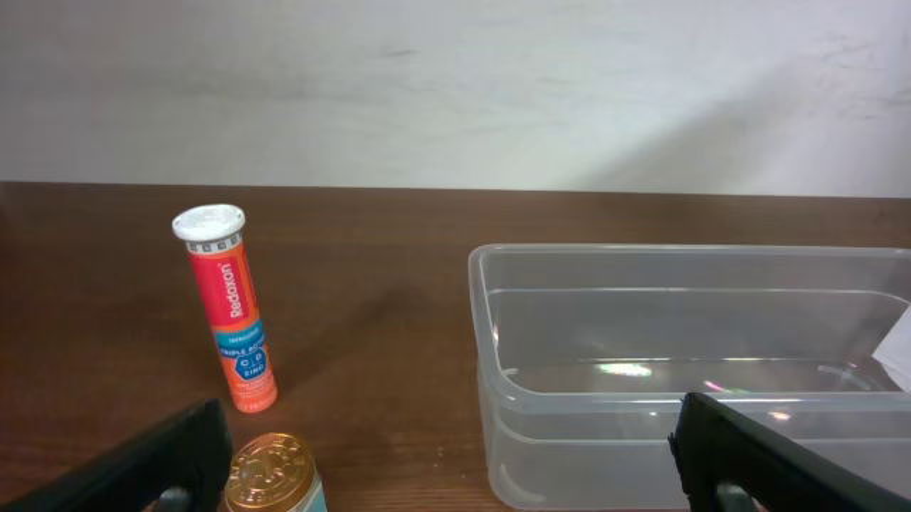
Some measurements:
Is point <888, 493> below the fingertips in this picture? yes
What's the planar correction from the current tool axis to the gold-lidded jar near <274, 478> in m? 0.082 m to the left, 0.109 m down
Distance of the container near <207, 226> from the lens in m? 0.236 m
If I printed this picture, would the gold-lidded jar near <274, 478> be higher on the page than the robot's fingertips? no
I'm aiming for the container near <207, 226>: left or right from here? left
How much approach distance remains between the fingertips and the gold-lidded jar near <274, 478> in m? 0.071 m
